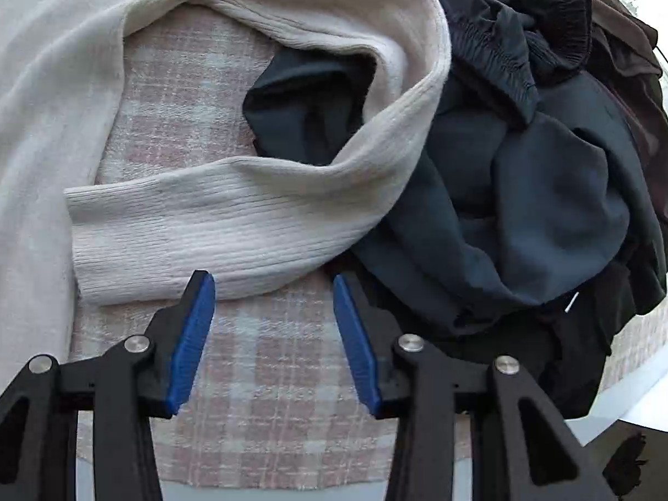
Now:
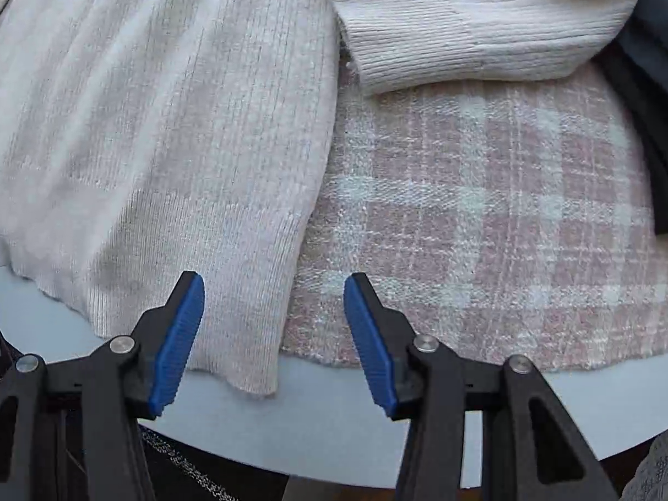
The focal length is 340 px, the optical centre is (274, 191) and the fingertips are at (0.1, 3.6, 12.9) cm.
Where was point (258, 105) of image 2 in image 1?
[27, 299]
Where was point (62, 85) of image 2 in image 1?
out of view
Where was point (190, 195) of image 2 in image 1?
out of view
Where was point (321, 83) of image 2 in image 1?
[62, 294]
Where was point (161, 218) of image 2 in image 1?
out of view
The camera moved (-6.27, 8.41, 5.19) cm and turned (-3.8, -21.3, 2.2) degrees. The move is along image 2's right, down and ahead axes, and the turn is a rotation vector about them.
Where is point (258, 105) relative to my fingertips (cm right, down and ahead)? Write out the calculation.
Match in image 1: (27, 299)
Lens distortion: too large to triangulate
Estimated depth ≈ 12.7 cm
Right of the camera = (x − centre x) × depth / focal length = (258 − 274) × 12.7 / 340 = -0.6 cm
Down from the camera = (y − centre y) × depth / focal length = (105 − 191) × 12.7 / 340 = -3.2 cm
From the fingertips = (right, down, depth) − fingertips = (-0.6, -3.2, 12.7) − (0.1, 3.6, 12.9) = (-0.7, -6.8, -0.2) cm
Between the fingers? no
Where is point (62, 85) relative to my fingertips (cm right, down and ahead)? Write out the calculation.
Match in image 1: out of view, so can't triangulate
Estimated depth ≈ 16.2 cm
Right of the camera ≈ -12.3 cm
Down from the camera ≈ -6.1 cm
From the fingertips = (right, down, depth) − fingertips = (-12.3, -6.1, 16.2) − (0.1, 3.6, 12.9) = (-12.4, -9.7, 3.3) cm
Between the fingers? no
